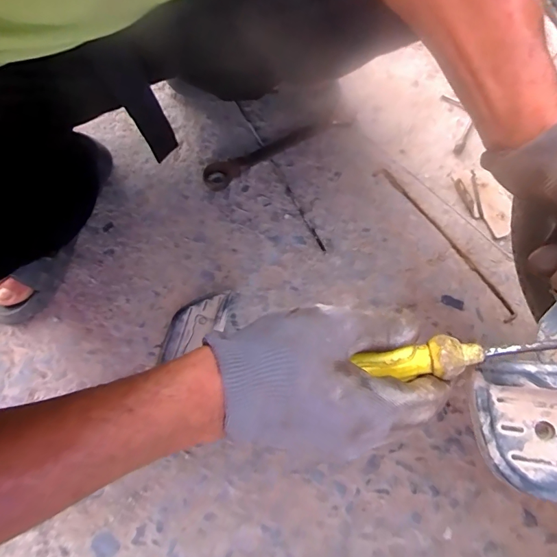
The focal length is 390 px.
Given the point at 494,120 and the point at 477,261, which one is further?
the point at 477,261

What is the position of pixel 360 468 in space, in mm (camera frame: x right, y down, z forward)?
(104, 241, 489)

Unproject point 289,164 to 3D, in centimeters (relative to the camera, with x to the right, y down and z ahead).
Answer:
(1.8, -18.5, 62.5)

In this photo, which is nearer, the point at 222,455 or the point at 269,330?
the point at 269,330

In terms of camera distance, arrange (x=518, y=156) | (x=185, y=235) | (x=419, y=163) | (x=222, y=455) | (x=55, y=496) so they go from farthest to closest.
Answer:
(x=419, y=163) → (x=185, y=235) → (x=222, y=455) → (x=518, y=156) → (x=55, y=496)

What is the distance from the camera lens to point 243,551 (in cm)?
45.6

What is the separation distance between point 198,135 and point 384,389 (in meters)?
0.556

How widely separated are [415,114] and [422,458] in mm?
560

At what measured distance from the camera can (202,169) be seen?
61.6 centimetres

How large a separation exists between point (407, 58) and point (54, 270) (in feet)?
2.292

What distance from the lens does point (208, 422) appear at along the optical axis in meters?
0.211

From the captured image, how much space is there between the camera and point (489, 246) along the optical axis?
0.599 metres

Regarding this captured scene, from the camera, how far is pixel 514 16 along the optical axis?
238 millimetres

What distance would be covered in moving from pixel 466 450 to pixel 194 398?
1.470 feet

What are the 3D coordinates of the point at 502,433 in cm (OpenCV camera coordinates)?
(13.6, 9.4, 23.5)

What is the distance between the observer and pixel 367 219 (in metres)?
0.602

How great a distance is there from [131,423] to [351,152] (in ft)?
1.838

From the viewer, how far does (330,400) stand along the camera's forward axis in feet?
0.645

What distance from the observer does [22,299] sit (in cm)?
50.6

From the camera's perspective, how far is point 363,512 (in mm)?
478

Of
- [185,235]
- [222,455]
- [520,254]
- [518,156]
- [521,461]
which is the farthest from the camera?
[185,235]

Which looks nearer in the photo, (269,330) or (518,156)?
(269,330)

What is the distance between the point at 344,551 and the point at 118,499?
279 mm
